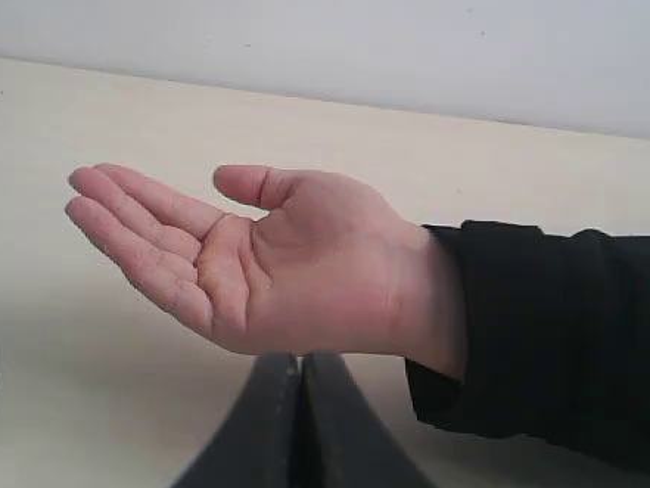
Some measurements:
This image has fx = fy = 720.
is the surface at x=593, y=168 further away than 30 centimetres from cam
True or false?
true
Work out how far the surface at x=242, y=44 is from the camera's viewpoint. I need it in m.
about 0.68 metres
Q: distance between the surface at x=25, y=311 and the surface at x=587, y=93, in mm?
about 522 millimetres
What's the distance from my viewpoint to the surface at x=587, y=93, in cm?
about 68 centimetres
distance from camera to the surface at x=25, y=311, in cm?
about 41 centimetres
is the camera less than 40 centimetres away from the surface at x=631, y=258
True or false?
true
